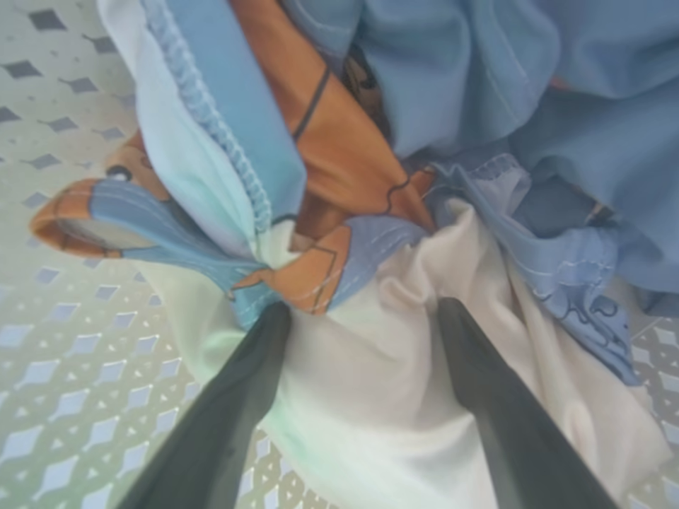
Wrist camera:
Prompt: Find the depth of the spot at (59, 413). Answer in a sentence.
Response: The distance between the lens and the spot at (59, 413) is 9.4 cm.

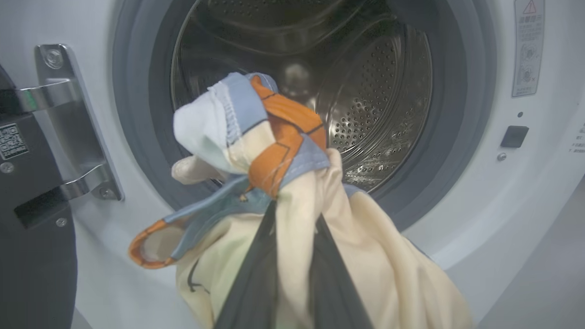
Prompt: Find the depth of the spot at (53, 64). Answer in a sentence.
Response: The distance between the lens and the spot at (53, 64) is 16.2 cm.

